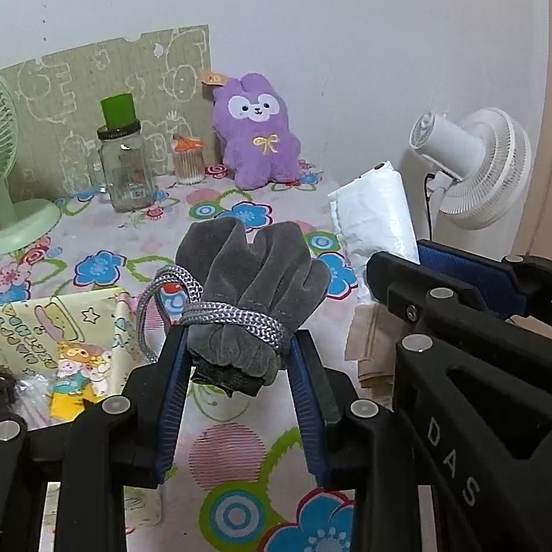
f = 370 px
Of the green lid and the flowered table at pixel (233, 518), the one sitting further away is the green lid.
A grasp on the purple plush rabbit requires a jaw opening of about 12 cm.
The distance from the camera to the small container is 64 cm.
